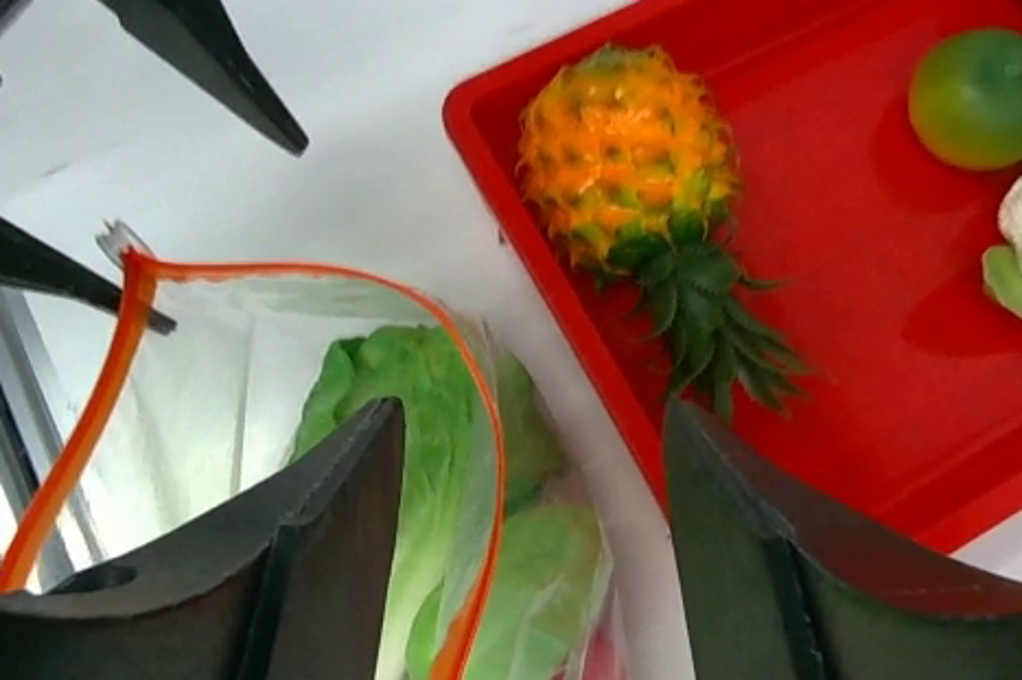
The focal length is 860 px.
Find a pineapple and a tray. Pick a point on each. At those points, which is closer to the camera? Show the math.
Pineapple: pixel (626, 154), depth ≈ 37.8 cm
Tray: pixel (948, 412), depth ≈ 43.8 cm
Compare the depths: 37.8 < 43.8
Answer: pineapple
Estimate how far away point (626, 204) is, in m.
0.380
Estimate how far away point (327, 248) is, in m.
0.469
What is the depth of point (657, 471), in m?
0.356
